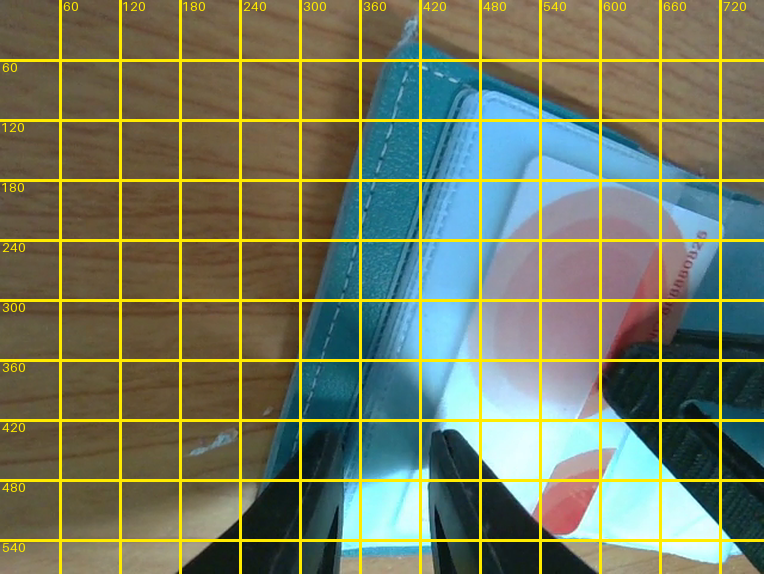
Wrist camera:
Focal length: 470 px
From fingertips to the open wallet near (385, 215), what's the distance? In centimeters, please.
4.9 cm
